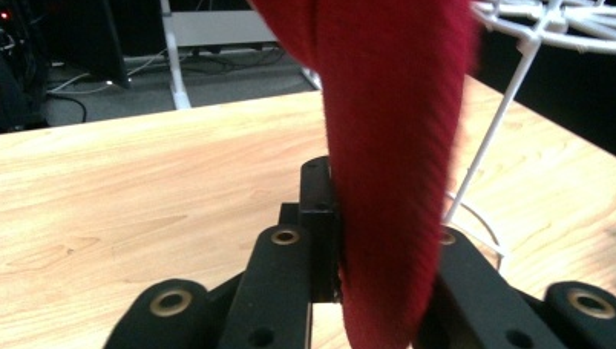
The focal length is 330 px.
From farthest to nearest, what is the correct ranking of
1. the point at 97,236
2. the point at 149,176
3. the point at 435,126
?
the point at 149,176
the point at 97,236
the point at 435,126

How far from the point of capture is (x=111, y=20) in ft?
4.109

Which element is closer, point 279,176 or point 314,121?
point 279,176

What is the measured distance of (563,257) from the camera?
31.5 centimetres

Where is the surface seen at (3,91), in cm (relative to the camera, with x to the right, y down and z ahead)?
(-105.2, -28.9, 116.0)

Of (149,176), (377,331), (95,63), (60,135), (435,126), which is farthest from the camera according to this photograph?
(95,63)

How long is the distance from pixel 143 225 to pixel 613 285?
42.8 cm

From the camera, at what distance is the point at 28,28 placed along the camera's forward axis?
4.637ft

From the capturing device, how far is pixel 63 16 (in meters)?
1.398

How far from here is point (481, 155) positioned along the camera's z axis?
0.240 m

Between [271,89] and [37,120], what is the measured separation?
997mm

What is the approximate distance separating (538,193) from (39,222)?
1.686 ft

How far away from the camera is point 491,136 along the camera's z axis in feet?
0.753

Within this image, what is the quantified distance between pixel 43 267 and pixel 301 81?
5.573 ft

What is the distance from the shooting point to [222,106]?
465 mm

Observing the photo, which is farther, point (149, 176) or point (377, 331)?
point (149, 176)

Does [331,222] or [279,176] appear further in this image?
[279,176]

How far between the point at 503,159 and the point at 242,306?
46.4 cm

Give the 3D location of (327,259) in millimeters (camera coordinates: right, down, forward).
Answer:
(5, 22, 85)

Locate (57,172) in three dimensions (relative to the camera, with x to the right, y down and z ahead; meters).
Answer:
(-0.253, -0.002, 0.337)

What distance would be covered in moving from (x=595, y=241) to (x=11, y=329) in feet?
1.664

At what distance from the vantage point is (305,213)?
0.082 metres

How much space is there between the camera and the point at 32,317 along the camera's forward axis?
0.749 ft
